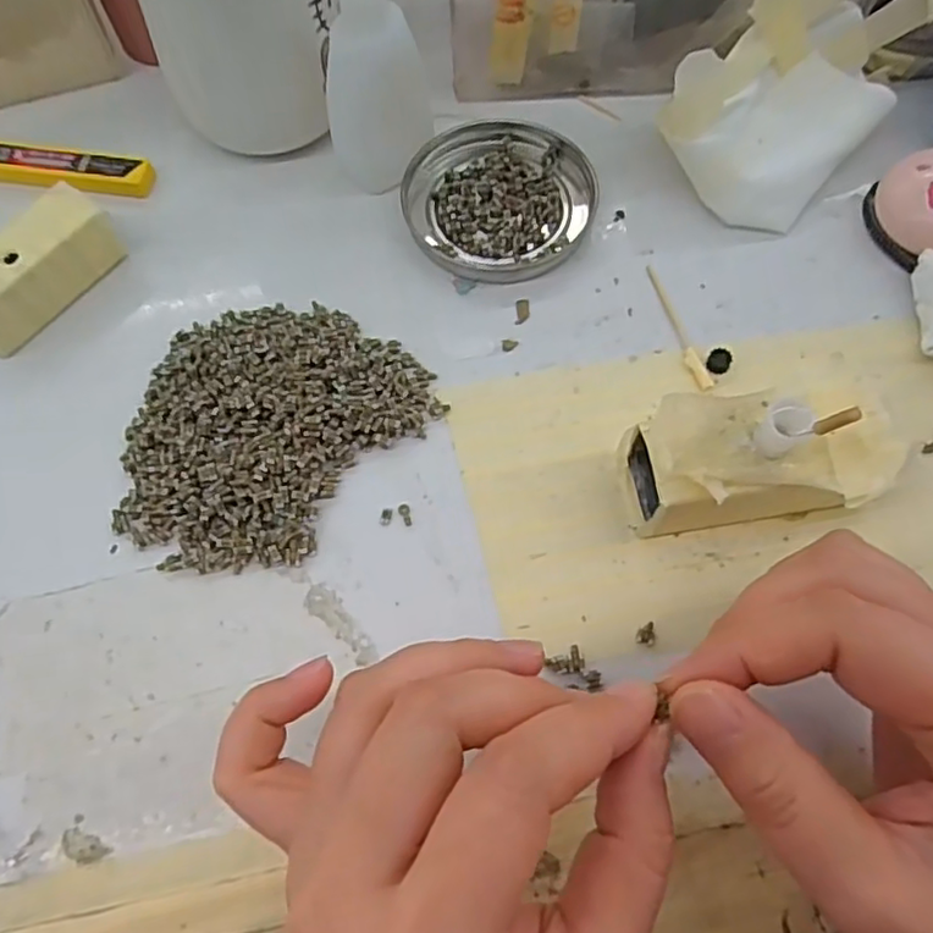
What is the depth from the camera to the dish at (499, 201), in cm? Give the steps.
Edges: (400, 201), (598, 201)
Actual span across the view ≈ 8.4 cm
Span in the image = 598 - 400 = 198 px
Focal length ≈ 730 px
Distance = focal length × actual span / span in the image = 730 × 8.4 / 198 = 31.0 cm
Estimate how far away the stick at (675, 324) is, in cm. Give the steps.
Edges: (646, 270), (711, 389)
Actual span across the view ≈ 5.2 cm
Span in the image = √((711 - 646)² + (389 - 270)²) = 136 px
Distance = focal length × actual span / span in the image = 730 × 5.2 / 136 = 27.9 cm
